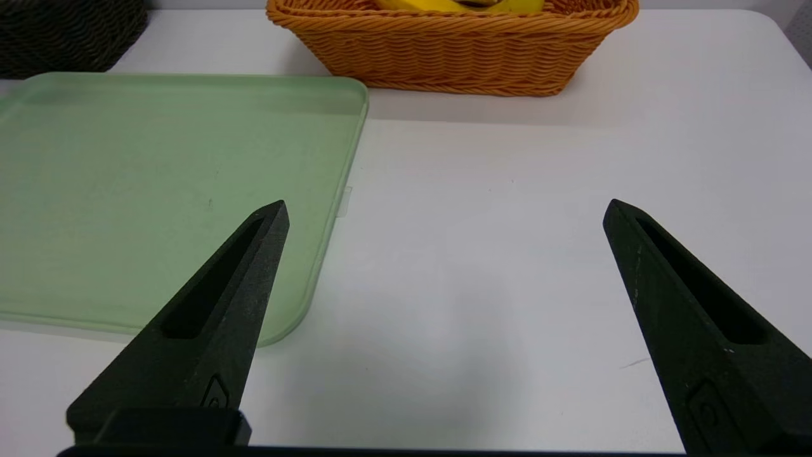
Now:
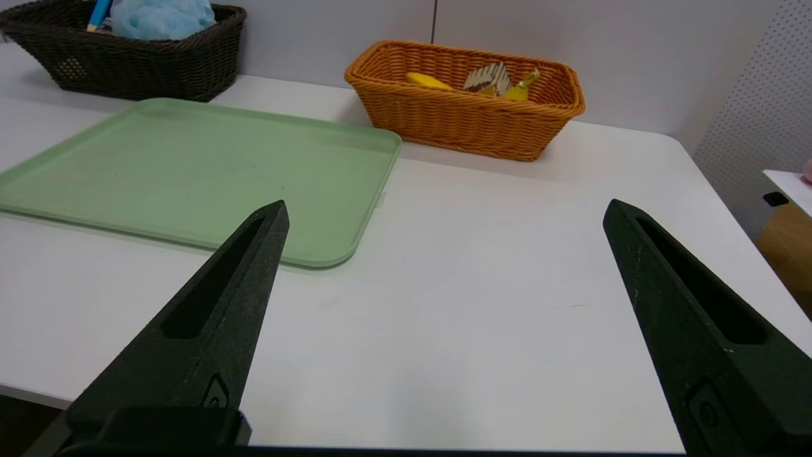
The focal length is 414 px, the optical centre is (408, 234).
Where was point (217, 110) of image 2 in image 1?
[121, 80]
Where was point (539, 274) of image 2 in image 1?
[578, 307]
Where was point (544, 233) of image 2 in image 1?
[581, 225]
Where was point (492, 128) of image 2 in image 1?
[494, 59]
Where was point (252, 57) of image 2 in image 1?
out of view
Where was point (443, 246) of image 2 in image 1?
[435, 274]
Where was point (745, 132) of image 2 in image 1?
out of view
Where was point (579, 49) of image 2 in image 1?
out of view
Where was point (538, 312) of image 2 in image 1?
[581, 383]
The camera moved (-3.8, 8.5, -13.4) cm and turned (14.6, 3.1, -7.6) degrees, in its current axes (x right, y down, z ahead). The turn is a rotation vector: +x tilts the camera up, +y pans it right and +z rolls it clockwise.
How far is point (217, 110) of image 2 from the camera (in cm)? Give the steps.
Match in image 1: (121, 80)
Lens distortion: small
Corrected for the turn = (121, 80) rotated by (-14.6, -3.1, 7.6) degrees = (124, 152)
Disparity in x = 124 − 217 = -93 px
Pixels from centre = 124 − 408 = -284 px
Depth = (focal length × move right − pixels from centre × move ahead) ÷ disparity = (414 × (-3.8) − (-284) × (-13.4)) ÷ (-93) = (-1573.2 − 3805.6) ÷ (-93) = -5378.8 ÷ (-93) = 57.8 cm
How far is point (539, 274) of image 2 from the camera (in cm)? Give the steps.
Match in image 1: (578, 307)
Lens distortion: small
Corrected for the turn = (578, 307) rotated by (-14.6, -3.1, 7.6) degrees = (547, 443)
Disparity in y = 443 − 274 = 169 px
Pixels from centre = 443 − 234 = 209 px
Depth = (focal length × move down − pixels from centre × move ahead) ÷ disparity = (414 × 8.5 − 209 × (-13.4)) ÷ 169 = (3519 − (-2800.6)) ÷ 169 = 6319.6 ÷ 169 = 37.4 cm
